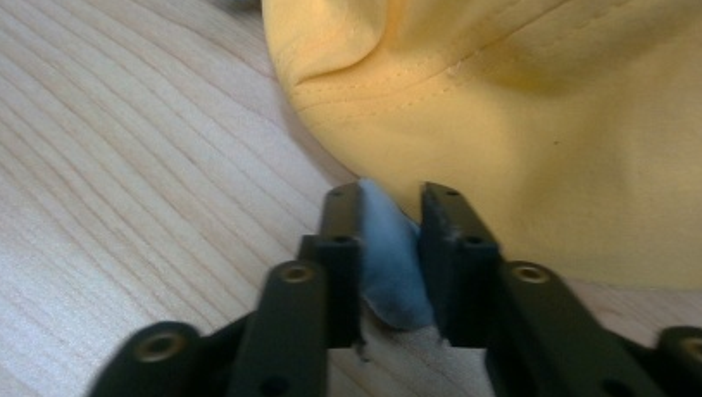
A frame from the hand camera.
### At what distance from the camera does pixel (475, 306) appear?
0.076 metres

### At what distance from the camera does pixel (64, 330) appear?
0.100 metres

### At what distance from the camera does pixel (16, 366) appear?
0.095 metres

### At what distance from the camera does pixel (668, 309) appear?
0.122 metres

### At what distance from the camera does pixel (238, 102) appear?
0.135 metres

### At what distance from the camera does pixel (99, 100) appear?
0.129 metres

